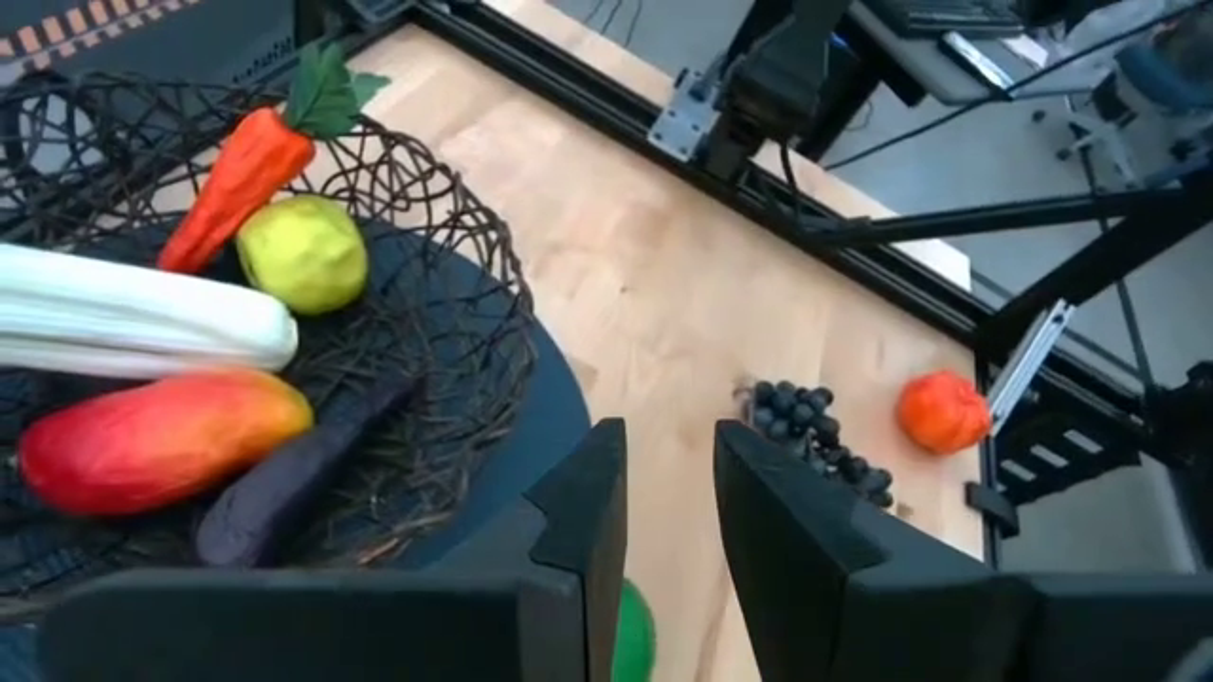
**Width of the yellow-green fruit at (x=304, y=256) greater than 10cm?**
No.

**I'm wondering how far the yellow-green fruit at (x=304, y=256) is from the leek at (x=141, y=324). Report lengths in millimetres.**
Looks like 90mm.

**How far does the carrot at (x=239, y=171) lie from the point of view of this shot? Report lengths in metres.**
0.358m from the camera.

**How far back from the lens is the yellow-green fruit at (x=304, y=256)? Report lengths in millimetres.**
Its depth is about 360mm.

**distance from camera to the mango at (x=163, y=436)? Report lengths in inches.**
11.3in or so.

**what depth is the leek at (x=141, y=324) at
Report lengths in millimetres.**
Its depth is about 298mm.

